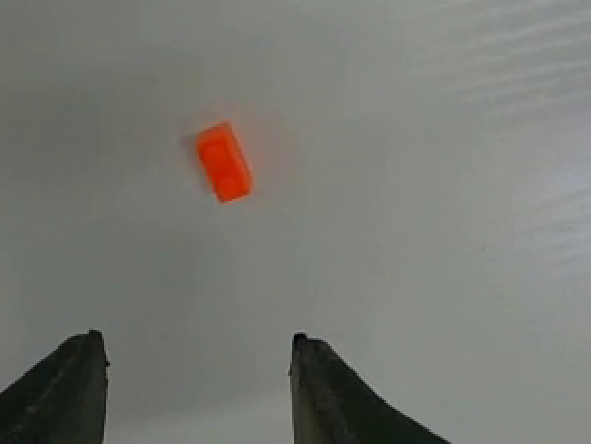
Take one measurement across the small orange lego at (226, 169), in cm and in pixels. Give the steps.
Physical size ≈ 1.8 cm
Edge pixels: (210, 127), (237, 198)
Size in the image = √((237 - 210)² + (198 - 127)²) = 76 px
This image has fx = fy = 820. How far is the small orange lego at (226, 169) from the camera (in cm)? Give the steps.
Distance = focal length · physical size / size in the image = 820 · 1.8 / 76 = 19.4 cm
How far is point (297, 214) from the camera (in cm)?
20.1
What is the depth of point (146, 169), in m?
0.200
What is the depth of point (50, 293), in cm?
21.9
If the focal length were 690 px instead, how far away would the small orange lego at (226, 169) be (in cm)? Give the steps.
Distance = focal length · physical size / size in the image = 690 · 1.8 / 76 = 16.3 cm
